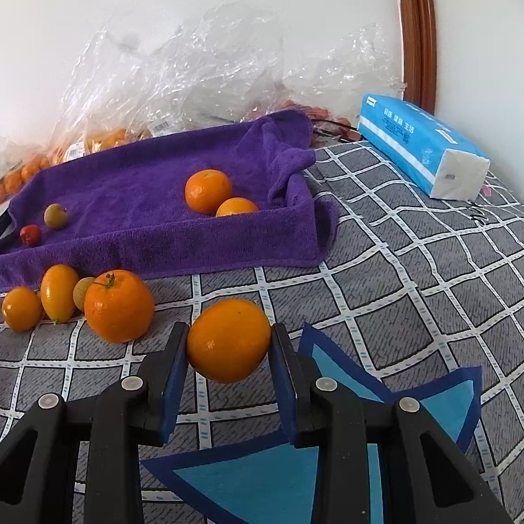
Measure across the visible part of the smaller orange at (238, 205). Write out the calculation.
Actual span ≈ 2.5 cm
Opposite edges: (218, 208), (254, 203)
Span in the image = √((254 - 218)² + (208 - 203)²) = 36 px
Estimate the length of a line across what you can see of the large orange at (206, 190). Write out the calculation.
Actual span ≈ 3.9 cm
Opposite edges: (190, 207), (223, 173)
Span in the image = √((223 - 190)² + (207 - 173)²) = 47 px
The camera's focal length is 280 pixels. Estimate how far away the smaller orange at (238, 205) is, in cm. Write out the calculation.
Distance = focal length · actual span / span in the image = 280 · 2.5 / 36 = 19.4 cm
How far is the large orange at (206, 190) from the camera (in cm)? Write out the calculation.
Distance = focal length · actual span / span in the image = 280 · 3.9 / 47 = 23.2 cm
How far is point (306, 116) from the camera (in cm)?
31.1
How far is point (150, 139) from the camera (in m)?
0.325
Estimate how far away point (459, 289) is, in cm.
13.6
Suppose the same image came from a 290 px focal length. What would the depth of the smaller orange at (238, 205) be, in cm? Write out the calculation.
Distance = focal length · actual span / span in the image = 290 · 2.5 / 36 = 20.1 cm
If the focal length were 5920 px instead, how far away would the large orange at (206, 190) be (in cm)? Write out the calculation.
Distance = focal length · actual span / span in the image = 5920 · 3.9 / 47 = 491.2 cm
